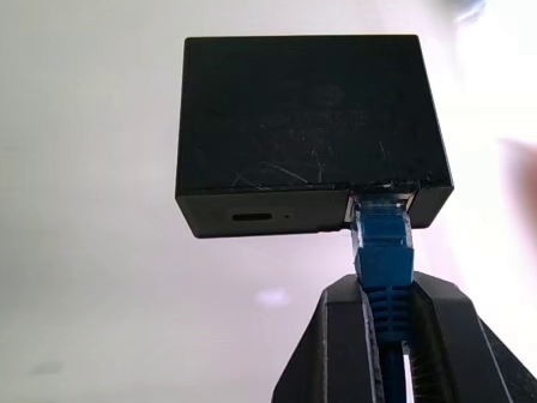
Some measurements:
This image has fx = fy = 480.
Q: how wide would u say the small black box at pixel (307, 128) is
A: approx. 5.4 cm
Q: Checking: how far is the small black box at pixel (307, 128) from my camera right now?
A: approx. 9.7 cm
